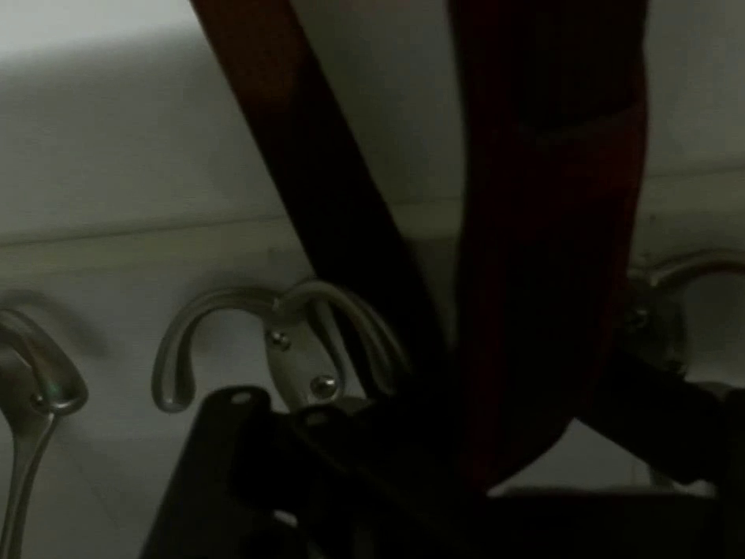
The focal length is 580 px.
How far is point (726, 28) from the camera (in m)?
0.131
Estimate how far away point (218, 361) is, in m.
0.169
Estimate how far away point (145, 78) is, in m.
0.150
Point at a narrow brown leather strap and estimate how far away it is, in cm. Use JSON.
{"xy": [352, 241], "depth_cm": 14.5}
